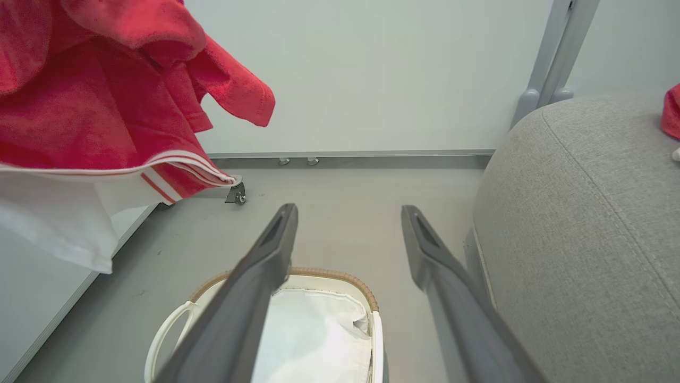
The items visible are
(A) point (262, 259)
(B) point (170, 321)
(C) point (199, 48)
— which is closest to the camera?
(A) point (262, 259)

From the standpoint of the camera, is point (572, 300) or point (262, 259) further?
point (572, 300)

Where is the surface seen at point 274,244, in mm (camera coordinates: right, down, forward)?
(-22, 18, 87)

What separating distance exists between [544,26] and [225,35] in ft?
2.17

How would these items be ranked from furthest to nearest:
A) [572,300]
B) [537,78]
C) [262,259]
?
[537,78] → [572,300] → [262,259]

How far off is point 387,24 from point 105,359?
880 millimetres

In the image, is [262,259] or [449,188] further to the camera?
[449,188]

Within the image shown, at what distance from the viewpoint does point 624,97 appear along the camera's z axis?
0.959 feet

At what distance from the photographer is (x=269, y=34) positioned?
569 mm

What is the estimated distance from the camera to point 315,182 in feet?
2.61

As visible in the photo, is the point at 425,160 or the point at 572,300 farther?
the point at 425,160

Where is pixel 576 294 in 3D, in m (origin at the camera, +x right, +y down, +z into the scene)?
(0.198, 0.088, 0.211)

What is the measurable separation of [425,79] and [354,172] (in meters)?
0.33

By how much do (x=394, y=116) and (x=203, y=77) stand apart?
1.790 ft

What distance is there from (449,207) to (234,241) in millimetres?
554

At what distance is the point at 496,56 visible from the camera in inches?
20.86

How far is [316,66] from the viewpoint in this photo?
0.60m

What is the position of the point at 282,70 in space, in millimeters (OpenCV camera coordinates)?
(-137, -288, 622)

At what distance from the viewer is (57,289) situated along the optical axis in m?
0.48

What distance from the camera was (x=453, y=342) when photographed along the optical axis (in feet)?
0.20

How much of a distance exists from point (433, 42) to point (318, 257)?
20.61 inches

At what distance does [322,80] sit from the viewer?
0.62 m

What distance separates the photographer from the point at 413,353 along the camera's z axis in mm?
435
